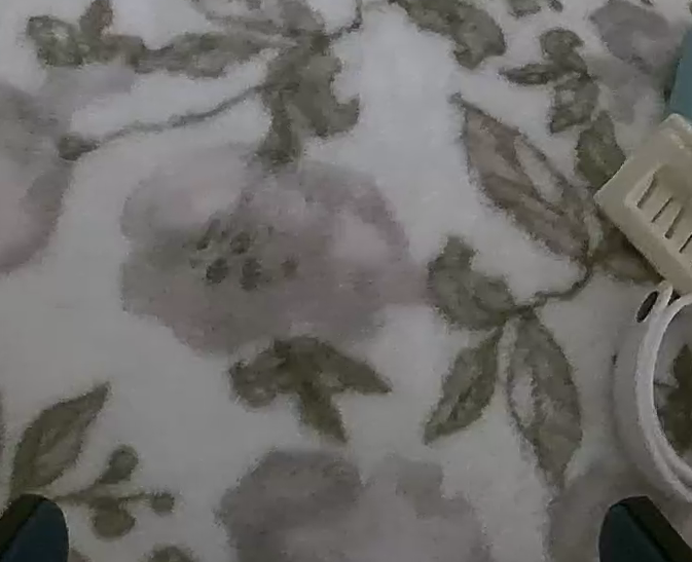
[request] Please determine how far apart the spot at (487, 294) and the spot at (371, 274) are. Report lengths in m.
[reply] 0.031 m.
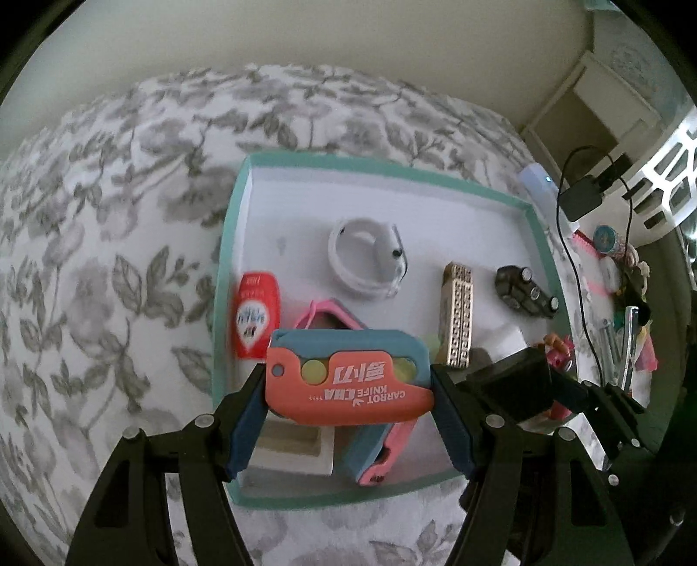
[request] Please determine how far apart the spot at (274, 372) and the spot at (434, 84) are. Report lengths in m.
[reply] 0.537 m.
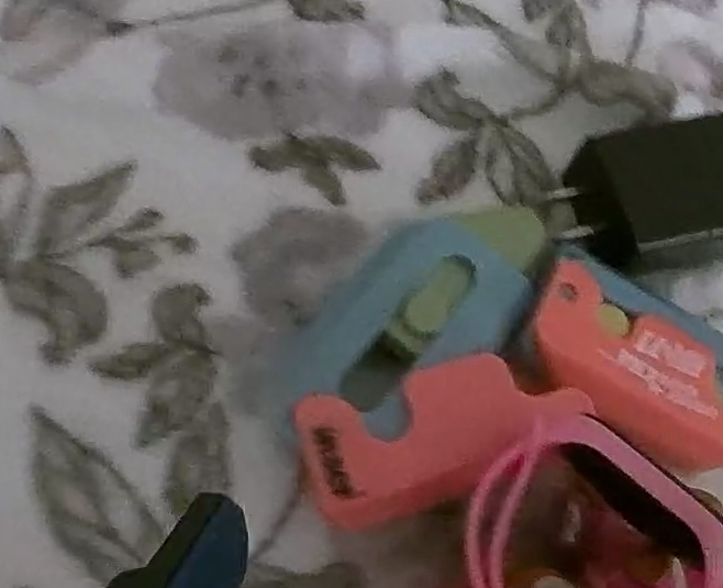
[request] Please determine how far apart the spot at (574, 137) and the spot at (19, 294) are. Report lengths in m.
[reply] 0.176 m.
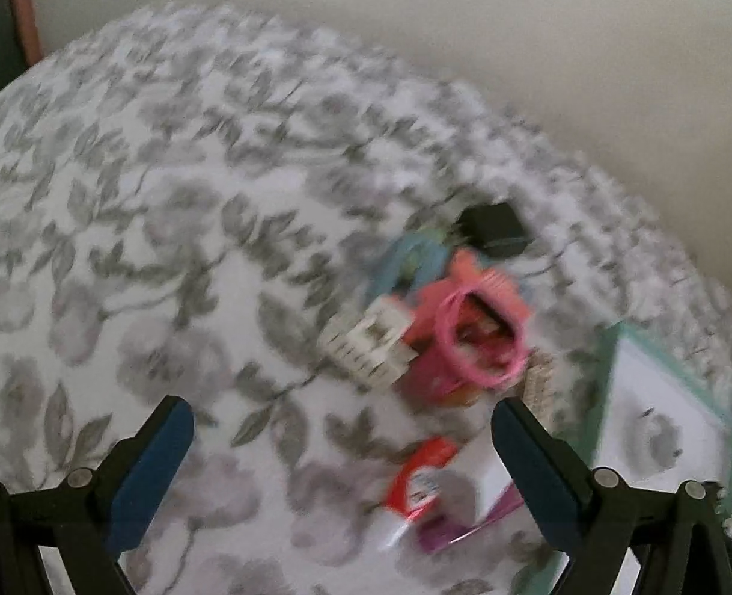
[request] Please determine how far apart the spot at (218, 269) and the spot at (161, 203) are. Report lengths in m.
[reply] 0.082 m.
